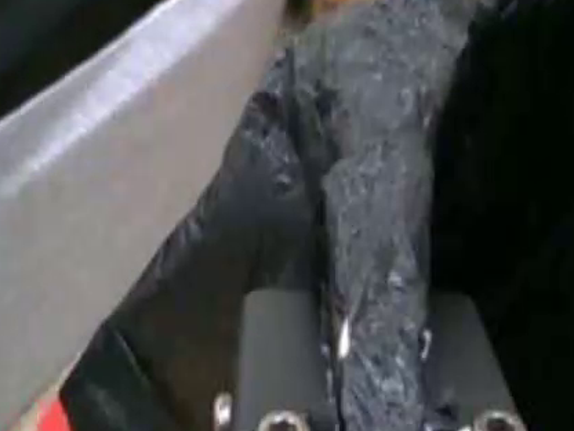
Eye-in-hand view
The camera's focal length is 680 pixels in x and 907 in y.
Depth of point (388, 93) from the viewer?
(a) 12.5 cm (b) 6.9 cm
a
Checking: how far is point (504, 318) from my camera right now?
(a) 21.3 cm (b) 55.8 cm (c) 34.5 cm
a
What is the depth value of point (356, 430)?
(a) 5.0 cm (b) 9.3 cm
b
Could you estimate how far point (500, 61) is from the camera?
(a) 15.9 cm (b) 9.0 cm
a
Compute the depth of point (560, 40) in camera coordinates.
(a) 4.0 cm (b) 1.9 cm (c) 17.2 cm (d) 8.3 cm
c
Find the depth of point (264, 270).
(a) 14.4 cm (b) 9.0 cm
a
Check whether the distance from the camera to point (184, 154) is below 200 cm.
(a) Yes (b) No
a
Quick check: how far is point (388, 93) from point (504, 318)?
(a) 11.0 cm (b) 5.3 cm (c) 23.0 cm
a
